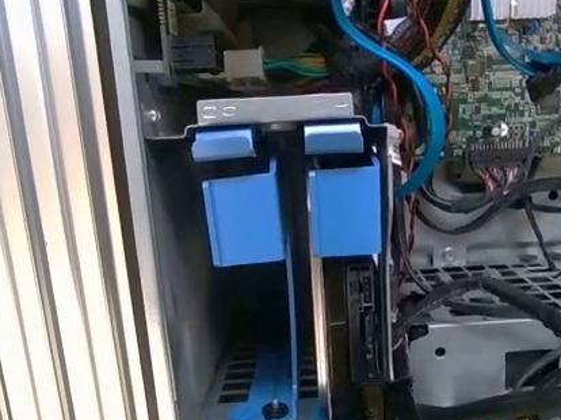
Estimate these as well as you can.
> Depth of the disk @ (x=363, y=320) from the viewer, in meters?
0.17m
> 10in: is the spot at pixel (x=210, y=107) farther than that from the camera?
no
